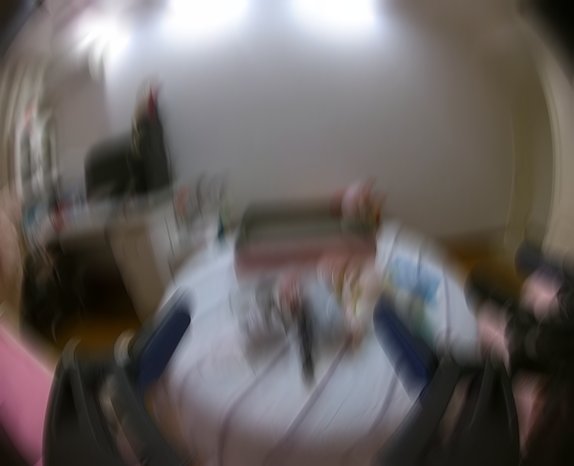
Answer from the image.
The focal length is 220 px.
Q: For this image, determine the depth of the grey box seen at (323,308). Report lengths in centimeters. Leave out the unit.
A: 23
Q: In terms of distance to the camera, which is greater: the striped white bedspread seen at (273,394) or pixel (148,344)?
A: striped white bedspread seen at (273,394)
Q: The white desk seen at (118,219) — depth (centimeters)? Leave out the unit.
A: 97
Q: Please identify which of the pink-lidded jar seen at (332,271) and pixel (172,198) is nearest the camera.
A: pink-lidded jar seen at (332,271)
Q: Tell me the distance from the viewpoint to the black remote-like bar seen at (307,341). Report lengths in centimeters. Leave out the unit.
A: 23
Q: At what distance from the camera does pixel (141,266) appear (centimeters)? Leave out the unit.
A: 110
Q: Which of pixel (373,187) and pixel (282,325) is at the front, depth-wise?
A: pixel (282,325)
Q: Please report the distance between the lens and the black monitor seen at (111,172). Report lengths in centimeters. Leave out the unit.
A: 123
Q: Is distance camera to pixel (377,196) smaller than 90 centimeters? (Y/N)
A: N
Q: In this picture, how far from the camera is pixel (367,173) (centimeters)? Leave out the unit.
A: 153
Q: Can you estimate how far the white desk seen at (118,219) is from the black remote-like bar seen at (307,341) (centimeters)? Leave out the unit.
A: 121
